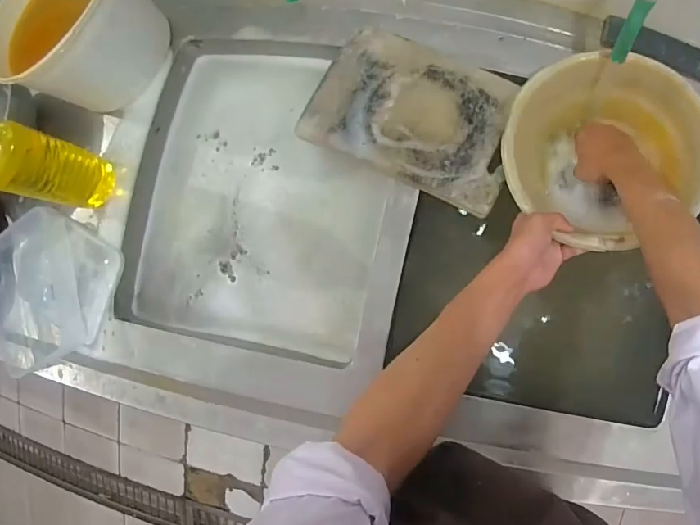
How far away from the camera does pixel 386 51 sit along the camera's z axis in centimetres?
67.2

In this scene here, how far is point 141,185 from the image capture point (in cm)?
77.6

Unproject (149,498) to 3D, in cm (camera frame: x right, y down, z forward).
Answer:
(-85.4, 85.9, 174.0)

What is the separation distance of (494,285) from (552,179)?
24.4 cm

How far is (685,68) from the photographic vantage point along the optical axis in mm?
565

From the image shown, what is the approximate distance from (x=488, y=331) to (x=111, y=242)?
1.968ft

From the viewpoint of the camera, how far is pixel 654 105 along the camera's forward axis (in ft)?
1.804

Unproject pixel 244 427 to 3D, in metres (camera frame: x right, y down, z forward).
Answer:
(-0.158, 0.224, 0.683)

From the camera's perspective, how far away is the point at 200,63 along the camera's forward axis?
81.4 cm

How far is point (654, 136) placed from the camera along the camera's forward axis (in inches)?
23.34

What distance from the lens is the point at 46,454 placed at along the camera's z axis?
6.009 ft

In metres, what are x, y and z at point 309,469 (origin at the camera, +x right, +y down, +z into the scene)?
(-0.035, 0.149, 0.351)

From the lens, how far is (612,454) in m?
0.584

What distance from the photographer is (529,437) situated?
2.228 feet

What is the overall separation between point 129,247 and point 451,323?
549 mm

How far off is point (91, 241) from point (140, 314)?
151 mm
